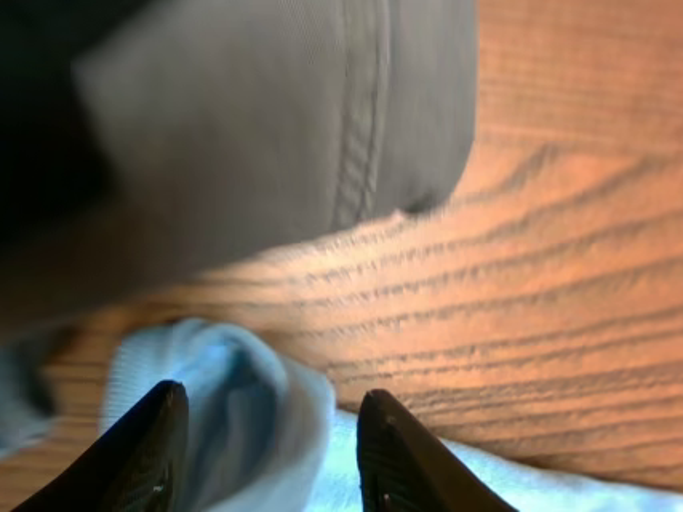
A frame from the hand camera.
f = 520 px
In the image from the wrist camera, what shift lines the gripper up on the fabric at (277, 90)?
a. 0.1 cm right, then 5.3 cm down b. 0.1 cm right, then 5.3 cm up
b. 0.1 cm right, then 5.3 cm up

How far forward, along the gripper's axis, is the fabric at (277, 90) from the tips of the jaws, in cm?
2.4 cm

